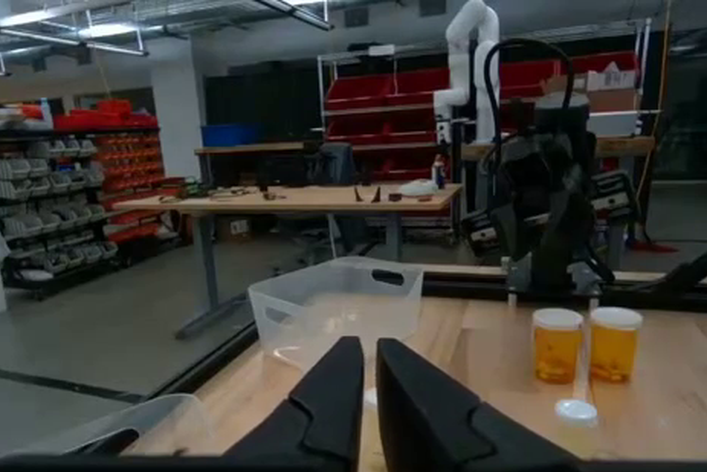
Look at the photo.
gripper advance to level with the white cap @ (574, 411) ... 28.7 cm
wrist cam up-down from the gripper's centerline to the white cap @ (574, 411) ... Down by 21.2 cm
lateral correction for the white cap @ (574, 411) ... Right
